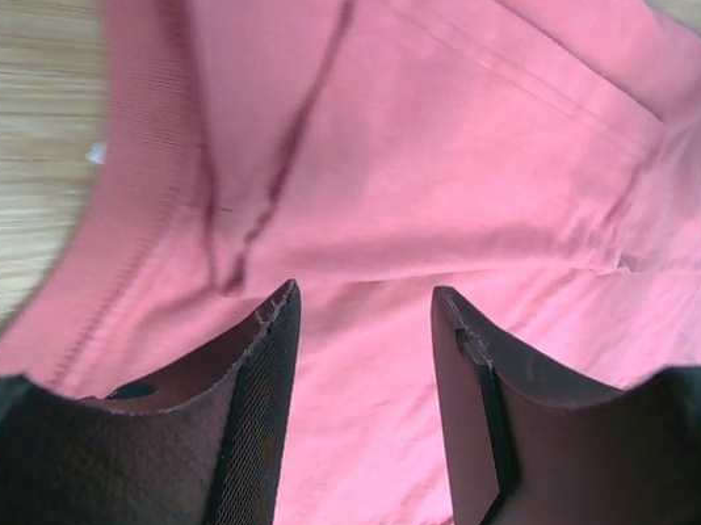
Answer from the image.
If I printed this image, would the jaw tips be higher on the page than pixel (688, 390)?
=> yes
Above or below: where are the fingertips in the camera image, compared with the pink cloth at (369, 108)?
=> below
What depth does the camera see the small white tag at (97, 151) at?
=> 14.0 cm
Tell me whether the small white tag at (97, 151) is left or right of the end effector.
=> left
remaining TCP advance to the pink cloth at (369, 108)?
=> 6.2 cm
